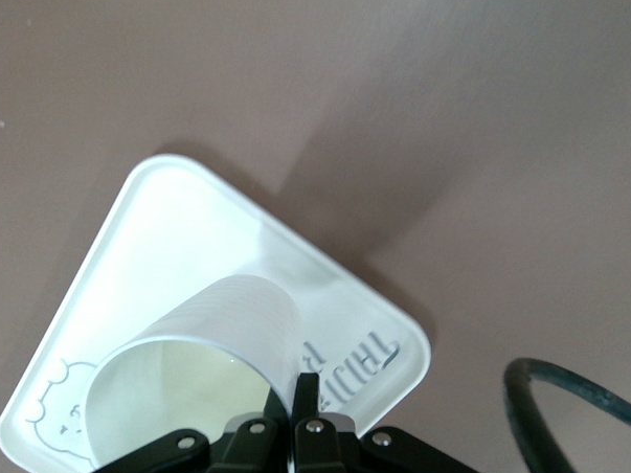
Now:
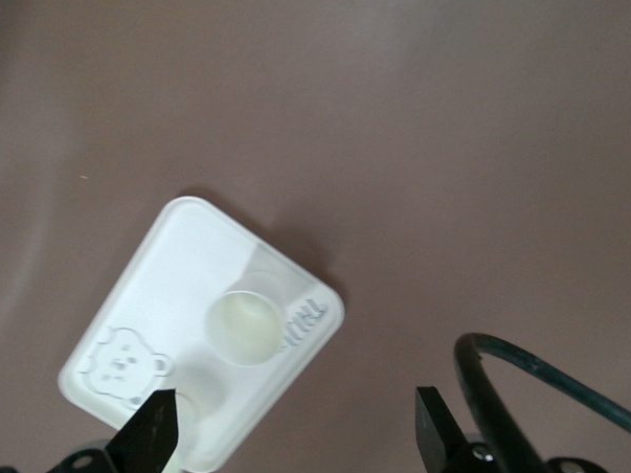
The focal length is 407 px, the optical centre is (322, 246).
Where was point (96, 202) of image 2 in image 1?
[27, 166]
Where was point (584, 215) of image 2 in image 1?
out of view
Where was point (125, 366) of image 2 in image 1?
[87, 415]
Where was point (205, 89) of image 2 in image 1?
out of view
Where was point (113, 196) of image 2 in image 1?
[51, 155]
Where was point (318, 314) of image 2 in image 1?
[386, 357]
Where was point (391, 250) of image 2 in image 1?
[522, 253]
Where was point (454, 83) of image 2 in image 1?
out of view
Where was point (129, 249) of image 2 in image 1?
[82, 243]
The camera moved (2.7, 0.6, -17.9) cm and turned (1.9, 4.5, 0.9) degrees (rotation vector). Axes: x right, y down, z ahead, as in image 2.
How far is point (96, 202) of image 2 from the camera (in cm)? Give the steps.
In image 1: (27, 166)
Lens distortion: small
Without the rotation = (27, 166) rotated by (-1.9, -4.5, -0.9) degrees = (-24, 180)
Parallax in x = -24 - 96 = -120 px
Pixels from centre = -24 - 322 = -346 px
Depth = (focal length * move right - pixels from centre * move ahead) / parallax = (407 * 2.7 - (-346) * (-17.9)) / (-120) = (1098.9 - 6193.4) / (-120) = -5094.5 / (-120) = 42.5 cm
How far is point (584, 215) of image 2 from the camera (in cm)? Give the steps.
In image 1: out of view, so can't triangulate
Depth: about 40.5 cm
